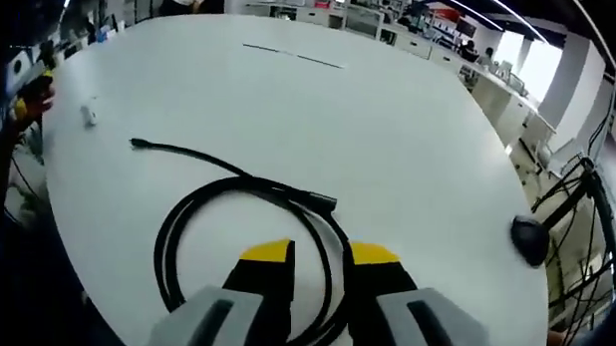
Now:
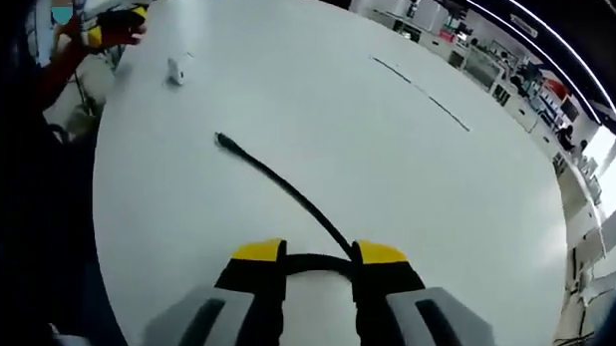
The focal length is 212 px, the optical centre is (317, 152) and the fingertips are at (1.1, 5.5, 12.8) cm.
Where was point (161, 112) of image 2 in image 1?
[89, 150]
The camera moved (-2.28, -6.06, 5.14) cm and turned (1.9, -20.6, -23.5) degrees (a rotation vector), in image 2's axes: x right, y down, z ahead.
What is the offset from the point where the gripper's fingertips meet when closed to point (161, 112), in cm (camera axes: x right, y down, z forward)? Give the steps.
In image 1: (89, 150)
Lens distortion: too large to triangulate
Estimated depth ≈ 20.6 cm
Right of the camera ≈ -19.2 cm
Down from the camera ≈ -5.0 cm
From the fingertips = (right, down, depth) − fingertips = (-19.2, -5.0, 20.6) − (1.1, 5.5, 12.8) = (-20.3, -10.5, 7.8) cm
Would the fingertips close on that exact spot? no
